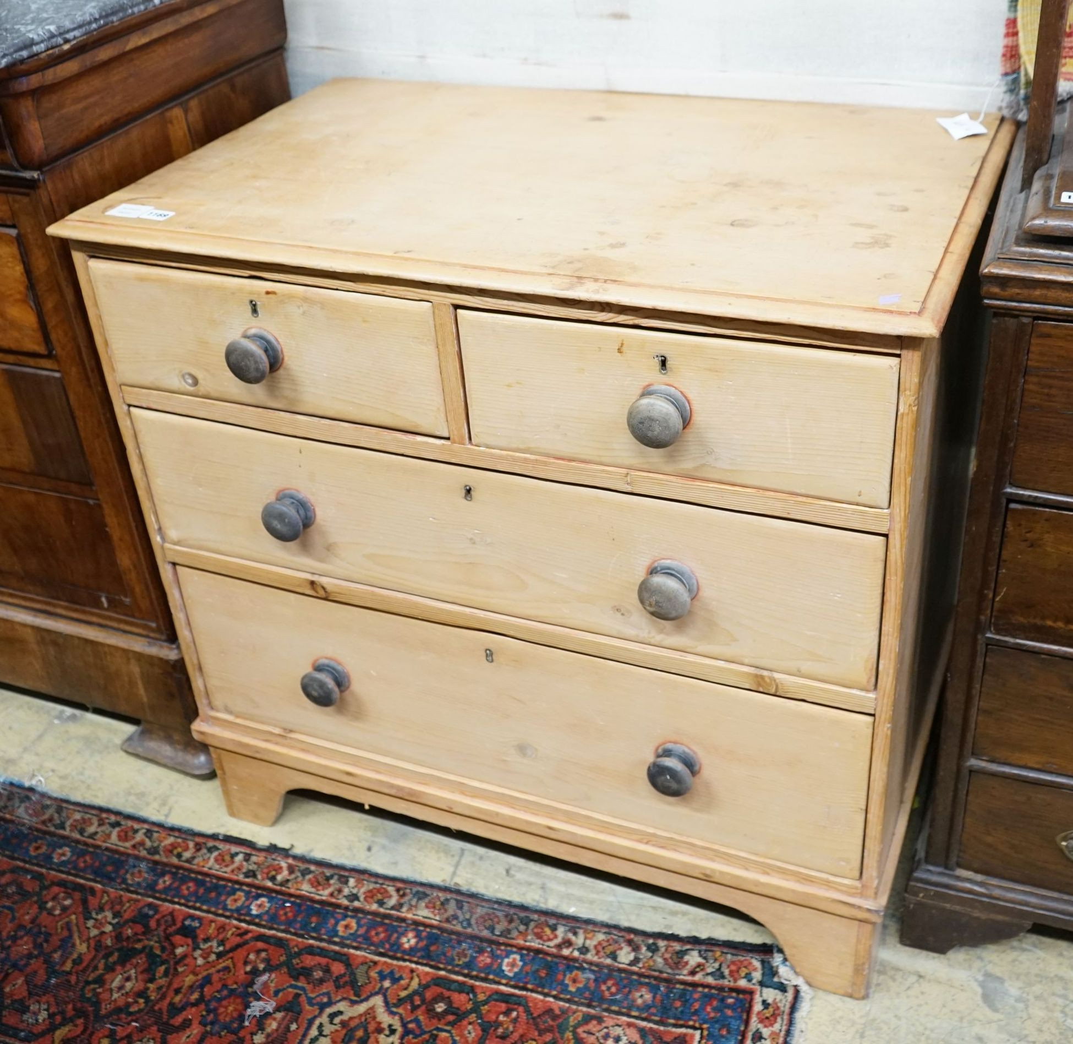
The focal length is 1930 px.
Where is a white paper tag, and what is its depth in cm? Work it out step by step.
Location: (140, 212)
Endpoints: (105, 211), (174, 215)
Size in pixels = √((174 − 105)² + (215 − 211)²) = 69 px
True size ≈ 7.0 cm
Depth = focal length × true size / size in pixels = 1930 × 7.0 / 69 = 195.8 cm
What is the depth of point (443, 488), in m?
1.96
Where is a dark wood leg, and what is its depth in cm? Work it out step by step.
Location: (954, 922)
Endpoints: (901, 917), (1030, 927)
Size in pixels = √((1030 − 901)² + (927 − 917)²) = 129 px
True size ≈ 13.9 cm
Depth = focal length × true size / size in pixels = 1930 × 13.9 / 129 = 208.0 cm
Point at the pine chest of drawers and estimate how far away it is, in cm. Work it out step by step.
Location: (561, 467)
Endpoints: (110, 196), (935, 693)
Size in pixels = √((935 − 110)² + (693 − 196)²) = 963 px
True size ≈ 97.5 cm
Depth = focal length × true size / size in pixels = 1930 × 97.5 / 963 = 195.4 cm
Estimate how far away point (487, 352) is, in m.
1.84
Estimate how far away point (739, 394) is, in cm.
176.1
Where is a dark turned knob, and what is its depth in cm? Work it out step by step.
Location: (658, 416)
Endpoints: (639, 441), (678, 391)
Size in pixels = √((678 − 639)² + (441 − 391)²) = 63 px
True size ≈ 5.9 cm
Depth = focal length × true size / size in pixels = 1930 × 5.9 / 63 = 180.7 cm
